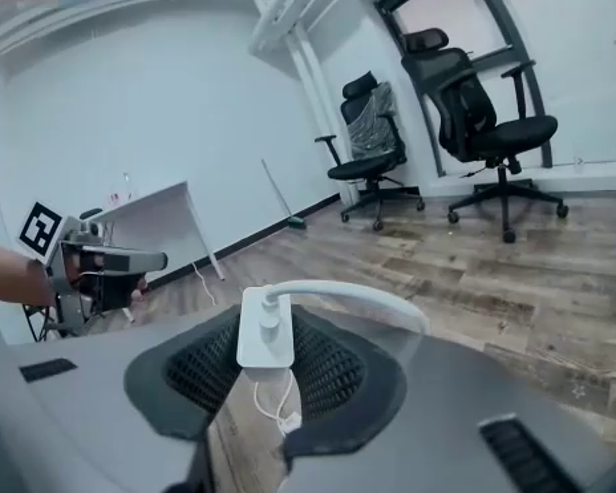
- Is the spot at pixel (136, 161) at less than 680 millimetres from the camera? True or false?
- false
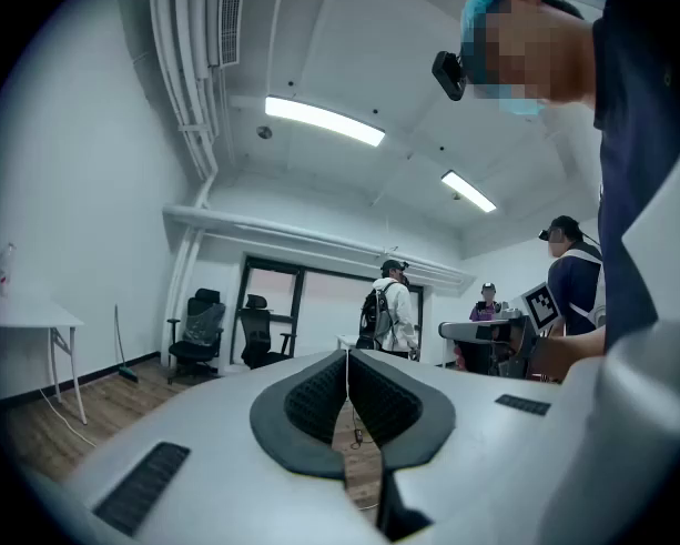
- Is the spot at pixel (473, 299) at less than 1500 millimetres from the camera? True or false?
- false
